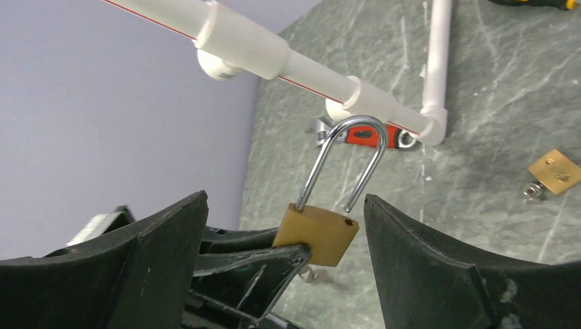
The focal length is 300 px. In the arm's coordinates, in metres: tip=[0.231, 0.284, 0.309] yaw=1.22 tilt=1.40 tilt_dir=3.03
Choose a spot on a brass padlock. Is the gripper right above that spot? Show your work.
Brass padlock: at (315, 227)
Spot straight below the gripper: (515, 247)
Gap right in the image ≈ -0.051 m
Gap up in the image ≈ 0.002 m
Image right, in the arm's axes = (cos(yaw), sin(yaw)) = (cos(1.22), sin(1.22)) = (0.344, 0.939)
Image up, in the arm's axes = (-sin(yaw), cos(yaw)) = (-0.939, 0.344)
Move = gap right * image right + gap up * image up = -0.051 * (0.344, 0.939) + 0.002 * (-0.939, 0.344) = (-0.019, -0.047) m
Target = tip + move = (0.231, 0.284) + (-0.019, -0.047) = (0.212, 0.237) m
Length of the move = sqrt((-0.019)^2 + (-0.047)^2) = 0.051 m
Lined up (within 0.02 m)? 0.051 >= 0.02, so no
